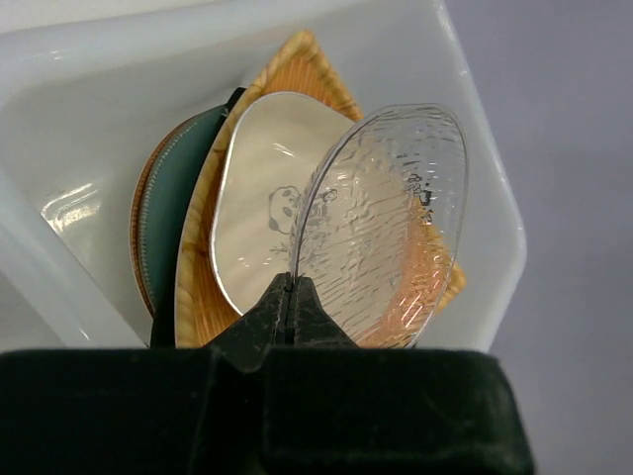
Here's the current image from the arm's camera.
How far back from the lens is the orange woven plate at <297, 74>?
about 249 mm
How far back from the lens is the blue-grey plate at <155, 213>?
about 221 mm
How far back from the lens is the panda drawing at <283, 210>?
about 237 mm
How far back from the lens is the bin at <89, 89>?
about 147 mm
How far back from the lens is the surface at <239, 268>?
about 216 mm
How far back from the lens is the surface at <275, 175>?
about 235 mm
